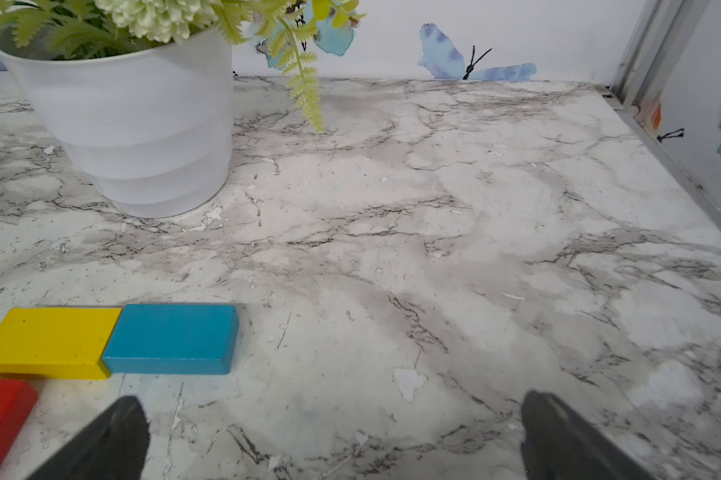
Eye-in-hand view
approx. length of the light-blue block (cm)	6.3
